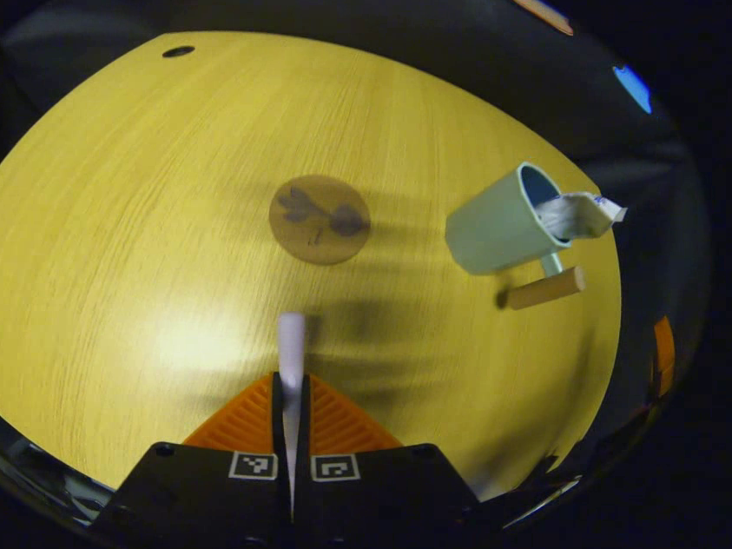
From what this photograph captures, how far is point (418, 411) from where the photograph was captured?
0.760ft

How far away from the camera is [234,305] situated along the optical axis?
0.193 m

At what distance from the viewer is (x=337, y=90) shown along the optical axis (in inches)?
11.67

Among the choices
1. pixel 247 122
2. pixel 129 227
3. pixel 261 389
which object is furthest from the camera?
pixel 247 122

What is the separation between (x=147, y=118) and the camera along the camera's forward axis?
0.191 m

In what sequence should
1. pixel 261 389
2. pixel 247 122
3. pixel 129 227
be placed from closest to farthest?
pixel 261 389, pixel 129 227, pixel 247 122

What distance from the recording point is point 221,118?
0.742ft

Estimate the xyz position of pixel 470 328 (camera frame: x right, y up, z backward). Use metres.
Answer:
(0.112, -0.063, -0.275)

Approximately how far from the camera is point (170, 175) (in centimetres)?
19.3

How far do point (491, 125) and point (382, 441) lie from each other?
1.842 ft

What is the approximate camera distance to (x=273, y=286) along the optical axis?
0.685 ft

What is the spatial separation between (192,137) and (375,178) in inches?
7.79

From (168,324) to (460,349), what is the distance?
268 millimetres

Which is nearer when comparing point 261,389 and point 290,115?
point 261,389

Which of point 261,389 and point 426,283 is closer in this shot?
point 261,389

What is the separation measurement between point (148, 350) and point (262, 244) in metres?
0.136

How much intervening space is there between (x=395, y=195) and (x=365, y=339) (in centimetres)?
16.3

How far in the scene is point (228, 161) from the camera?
0.717 ft

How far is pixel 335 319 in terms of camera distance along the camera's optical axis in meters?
0.222

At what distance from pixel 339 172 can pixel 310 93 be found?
0.150 m

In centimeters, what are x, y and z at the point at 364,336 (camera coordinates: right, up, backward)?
(0.0, -5.9, -22.8)

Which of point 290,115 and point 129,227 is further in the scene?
point 290,115

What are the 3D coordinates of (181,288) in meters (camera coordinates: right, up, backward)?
(-0.140, -0.014, -0.179)
